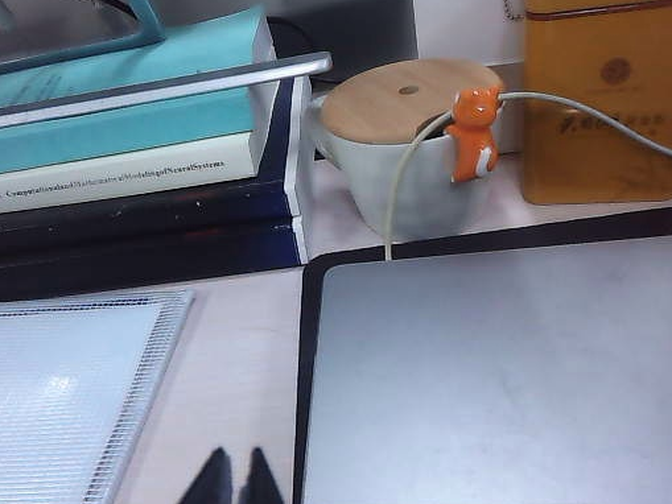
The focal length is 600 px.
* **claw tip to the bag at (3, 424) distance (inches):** 9.9
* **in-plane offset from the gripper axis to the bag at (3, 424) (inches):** left by 5.5 / down by 6.2
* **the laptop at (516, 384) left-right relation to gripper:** right
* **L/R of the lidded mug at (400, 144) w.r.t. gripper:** right
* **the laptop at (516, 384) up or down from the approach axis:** down
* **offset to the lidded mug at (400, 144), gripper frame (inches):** right by 2.3 / down by 1.9 / forward by 9.1
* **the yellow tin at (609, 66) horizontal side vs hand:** right
